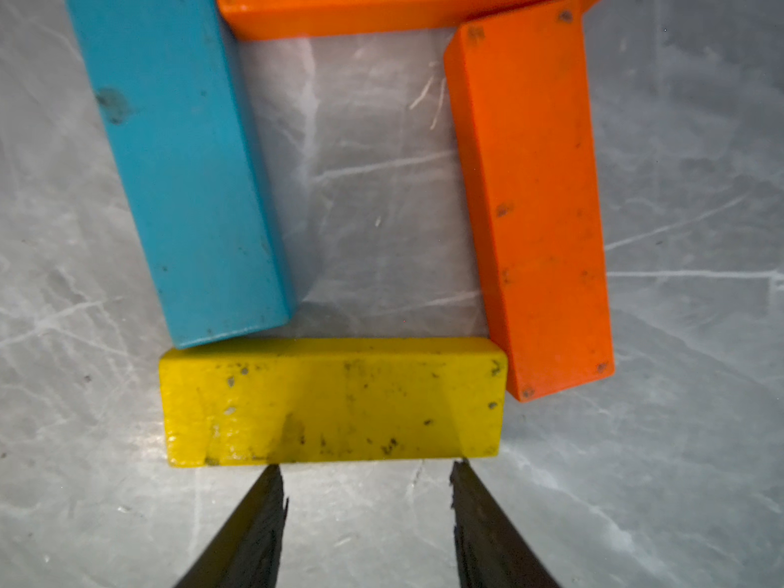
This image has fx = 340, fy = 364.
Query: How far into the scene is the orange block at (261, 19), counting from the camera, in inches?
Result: I'd estimate 3.0 in.
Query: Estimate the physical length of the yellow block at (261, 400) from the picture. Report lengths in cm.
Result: Roughly 9.0 cm.
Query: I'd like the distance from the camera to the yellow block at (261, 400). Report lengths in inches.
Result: Depth: 3.5 in.
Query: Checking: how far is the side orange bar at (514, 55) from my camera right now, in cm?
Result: Close to 7.8 cm.
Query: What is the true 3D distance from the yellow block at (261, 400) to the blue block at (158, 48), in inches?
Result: About 3.1 in.
